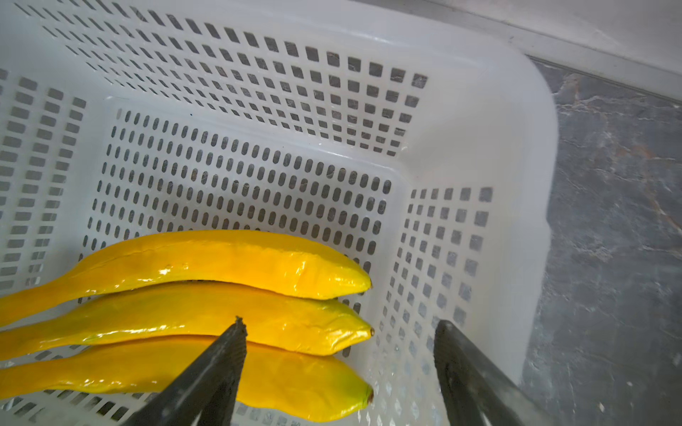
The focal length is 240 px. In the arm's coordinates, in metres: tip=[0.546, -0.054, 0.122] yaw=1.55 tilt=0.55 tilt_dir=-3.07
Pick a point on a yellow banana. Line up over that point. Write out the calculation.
Yellow banana: pixel (309, 386)
Where the gripper would land: (345, 302)
Offset right in the picture ≈ -0.019 m
Offset up in the picture ≈ -0.041 m
Picture right, in the arm's axes = (cos(yaw), sin(yaw)) = (cos(1.55), sin(1.55)) = (0.021, 1.000)
Picture up, in the arm's axes = (-sin(yaw), cos(yaw)) = (-1.000, 0.021)
Move = offset right * picture right + offset up * picture up = -0.019 * (0.021, 1.000) + (-0.041) * (-1.000, 0.021) = (0.041, -0.020) m
Goal = tip + move = (0.546, -0.054) + (0.041, -0.020) = (0.587, -0.074) m
Distance to move = sqrt(0.041^2 + (-0.020)^2) = 0.046 m
Lined up before moving (within 0.02 m)? 0.046 >= 0.02, so no
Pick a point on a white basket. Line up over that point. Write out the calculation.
White basket: pixel (358, 127)
Where the gripper would land: (345, 302)
Offset right in the picture ≈ 0.010 m
Offset up in the picture ≈ 0.102 m
Picture right, in the arm's axes = (cos(yaw), sin(yaw)) = (cos(1.55), sin(1.55)) = (0.021, 1.000)
Picture up, in the arm's axes = (-sin(yaw), cos(yaw)) = (-1.000, 0.021)
Move = offset right * picture right + offset up * picture up = 0.010 * (0.021, 1.000) + 0.102 * (-1.000, 0.021) = (-0.102, 0.012) m
Goal = tip + move = (0.546, -0.054) + (-0.102, 0.012) = (0.444, -0.042) m
Distance to move = sqrt((-0.102)^2 + 0.012^2) = 0.103 m
Lined up before moving (within 0.02 m)? 0.103 >= 0.02, so no
